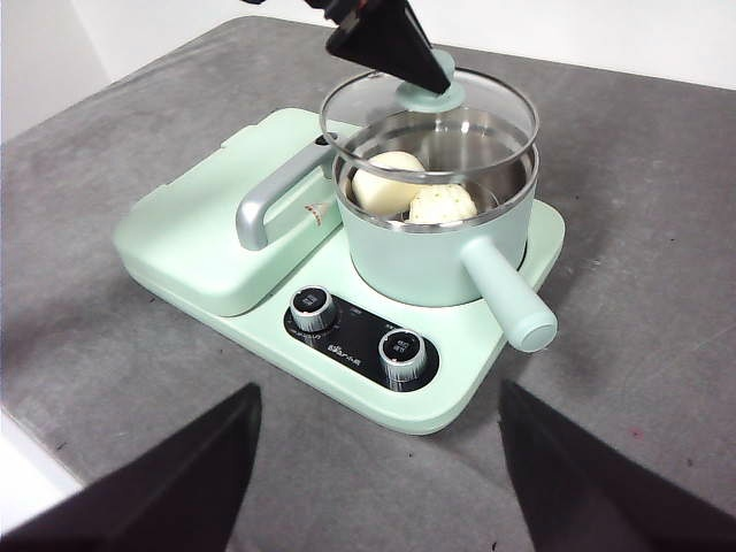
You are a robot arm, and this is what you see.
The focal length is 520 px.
The estimated depth of the surface at [109, 505] from the camera is 7.4 cm.
From the viewpoint of this photo, the surface at [162, 127] is 77.7 cm away.
The camera sees the surface at [268, 353] at a depth of 40.7 cm.
A straight line from the surface at [162, 127] to the surface at [114, 372] would be 44.3 cm long.
In camera coordinates, the surface at [257, 395] has a depth of 12.6 cm.
The segment joining the surface at [268, 353] and the surface at [109, 505] has a length of 33.8 cm.
The surface at [676, 188] is at a depth of 55.2 cm.
The image puts the surface at [63, 144] at a depth of 77.2 cm.
